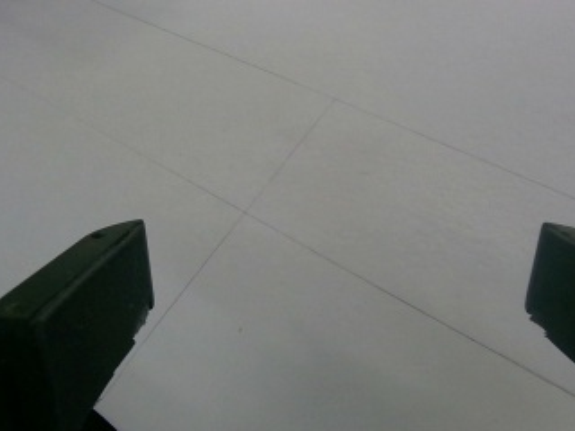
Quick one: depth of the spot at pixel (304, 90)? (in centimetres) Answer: 24.6 centimetres
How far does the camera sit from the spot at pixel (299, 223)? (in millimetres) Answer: 202 millimetres
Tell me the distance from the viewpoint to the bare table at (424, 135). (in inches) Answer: 8.7 inches
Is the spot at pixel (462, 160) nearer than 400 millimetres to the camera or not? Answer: yes
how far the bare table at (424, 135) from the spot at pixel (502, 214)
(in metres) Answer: 0.061 metres
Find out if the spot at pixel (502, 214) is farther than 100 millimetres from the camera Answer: yes
